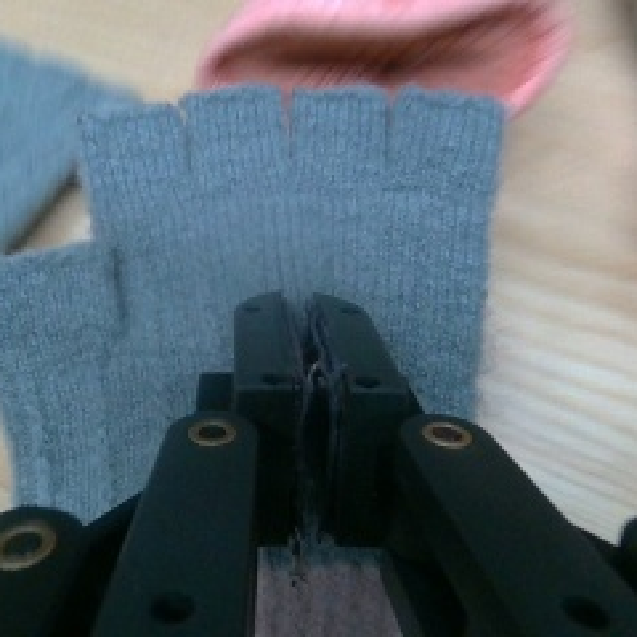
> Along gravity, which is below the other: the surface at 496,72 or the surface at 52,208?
The surface at 52,208.
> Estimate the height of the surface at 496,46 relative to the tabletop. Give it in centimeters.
4.0 centimetres.
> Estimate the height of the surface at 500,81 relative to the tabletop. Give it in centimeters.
3.3 centimetres.
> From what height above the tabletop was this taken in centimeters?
14.4 centimetres.
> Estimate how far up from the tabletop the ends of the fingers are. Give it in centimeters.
4.2 centimetres.
